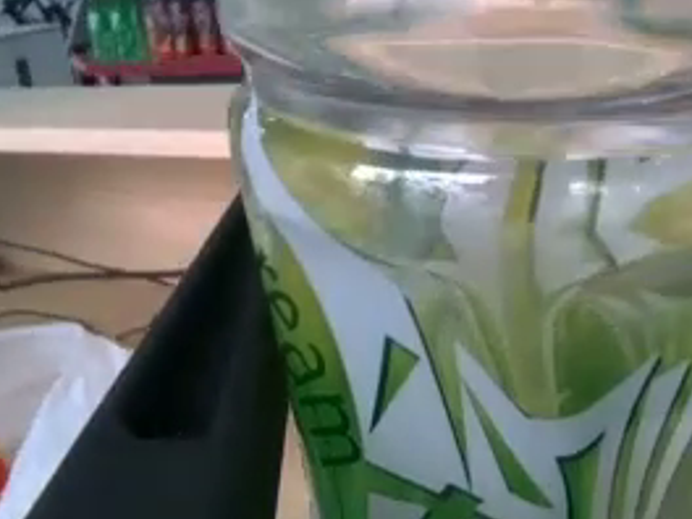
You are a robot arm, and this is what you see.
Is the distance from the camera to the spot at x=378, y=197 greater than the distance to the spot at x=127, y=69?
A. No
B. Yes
A. No
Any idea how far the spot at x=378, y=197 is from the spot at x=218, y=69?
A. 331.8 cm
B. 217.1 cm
B. 217.1 cm
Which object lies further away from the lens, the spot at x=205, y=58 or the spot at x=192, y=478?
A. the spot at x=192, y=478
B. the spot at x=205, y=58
B. the spot at x=205, y=58
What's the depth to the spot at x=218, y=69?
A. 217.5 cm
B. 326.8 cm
A. 217.5 cm
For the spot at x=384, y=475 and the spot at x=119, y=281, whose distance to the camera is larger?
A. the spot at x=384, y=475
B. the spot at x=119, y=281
B. the spot at x=119, y=281
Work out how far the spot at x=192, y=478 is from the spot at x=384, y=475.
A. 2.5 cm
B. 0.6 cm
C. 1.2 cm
A. 2.5 cm
